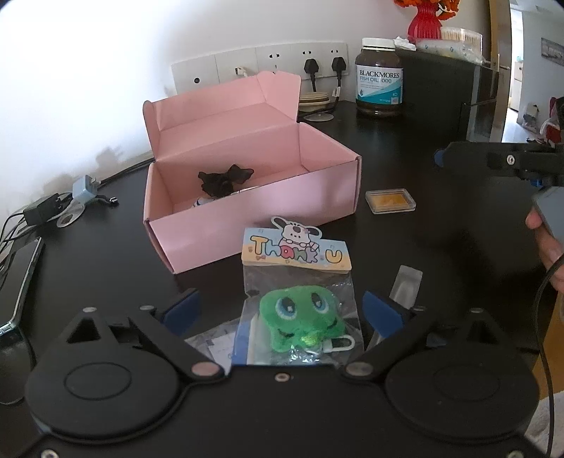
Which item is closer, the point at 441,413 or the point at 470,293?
the point at 441,413

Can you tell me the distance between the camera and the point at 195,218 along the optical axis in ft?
0.589

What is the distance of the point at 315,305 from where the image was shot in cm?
14.2

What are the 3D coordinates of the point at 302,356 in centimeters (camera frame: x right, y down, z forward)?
(1.1, 6.8, 13.0)

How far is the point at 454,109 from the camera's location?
1.320 feet

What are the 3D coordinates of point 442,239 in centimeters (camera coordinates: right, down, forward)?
(14.3, 0.9, 20.4)

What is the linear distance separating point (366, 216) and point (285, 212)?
0.270 feet

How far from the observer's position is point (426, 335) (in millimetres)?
73

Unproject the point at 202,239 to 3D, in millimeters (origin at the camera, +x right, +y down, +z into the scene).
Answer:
(-60, 8, 192)

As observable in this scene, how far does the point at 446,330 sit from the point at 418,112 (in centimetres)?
54.6

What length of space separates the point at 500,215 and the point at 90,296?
1.401 feet

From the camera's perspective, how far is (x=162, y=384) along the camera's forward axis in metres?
0.049

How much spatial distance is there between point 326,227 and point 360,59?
1.294 ft

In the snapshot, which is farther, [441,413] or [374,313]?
[374,313]

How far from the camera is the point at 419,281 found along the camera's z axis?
15.8 cm

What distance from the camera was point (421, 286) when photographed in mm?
171

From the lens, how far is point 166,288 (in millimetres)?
194

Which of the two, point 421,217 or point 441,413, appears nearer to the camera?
point 441,413

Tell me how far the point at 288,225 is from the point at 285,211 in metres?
0.012

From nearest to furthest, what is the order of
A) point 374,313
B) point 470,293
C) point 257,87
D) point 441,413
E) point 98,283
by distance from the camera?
point 441,413, point 374,313, point 470,293, point 98,283, point 257,87

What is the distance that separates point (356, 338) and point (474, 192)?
0.799 ft

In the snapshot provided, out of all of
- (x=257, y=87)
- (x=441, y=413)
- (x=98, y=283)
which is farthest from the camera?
(x=257, y=87)

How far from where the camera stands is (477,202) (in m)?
0.238
